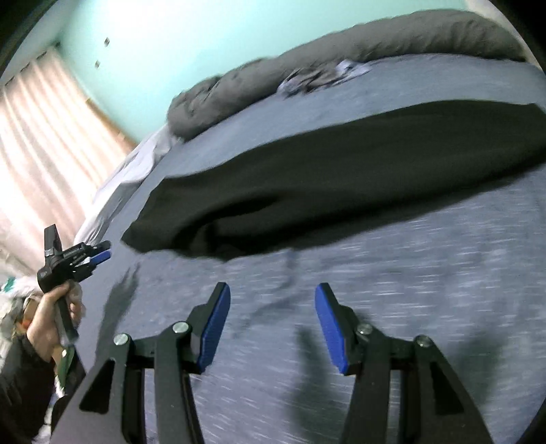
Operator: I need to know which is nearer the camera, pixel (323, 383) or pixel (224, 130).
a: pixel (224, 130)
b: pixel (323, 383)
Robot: b: pixel (323, 383)
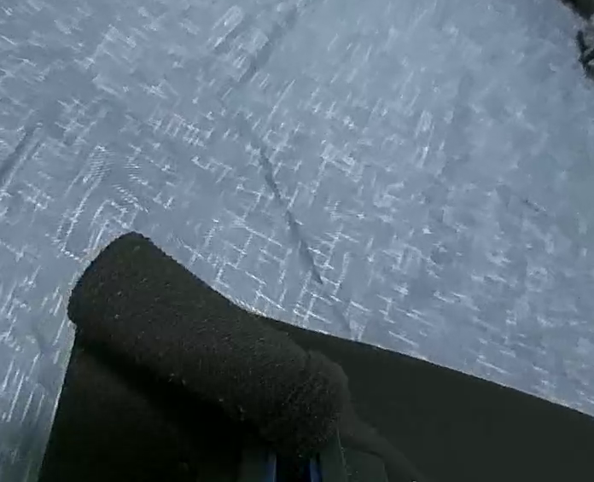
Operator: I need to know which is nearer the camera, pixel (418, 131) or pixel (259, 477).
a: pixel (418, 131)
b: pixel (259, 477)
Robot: b: pixel (259, 477)
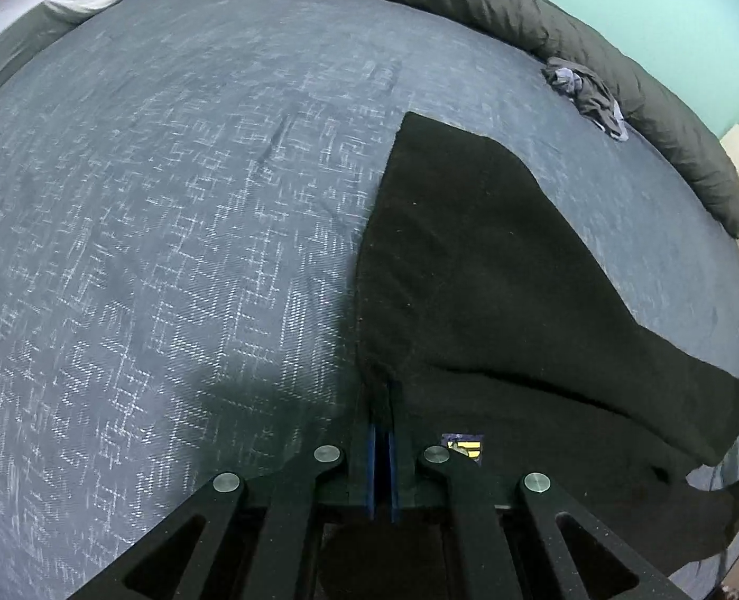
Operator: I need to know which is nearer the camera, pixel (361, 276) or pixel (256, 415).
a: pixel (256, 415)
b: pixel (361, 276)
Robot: a: pixel (256, 415)
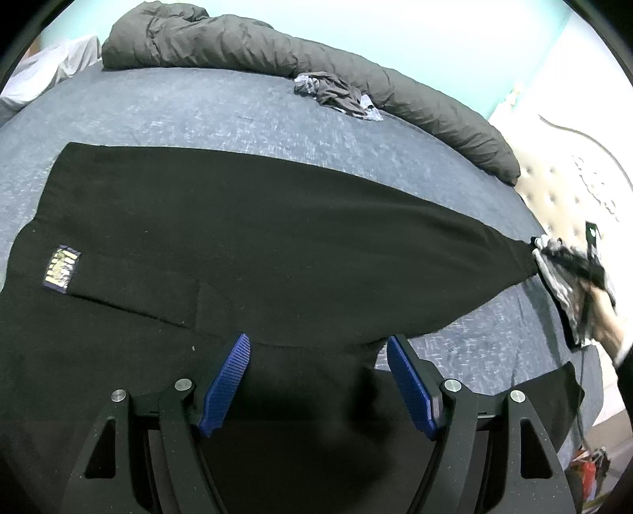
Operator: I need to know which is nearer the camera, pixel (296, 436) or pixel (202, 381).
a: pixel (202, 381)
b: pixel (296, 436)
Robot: a: pixel (202, 381)
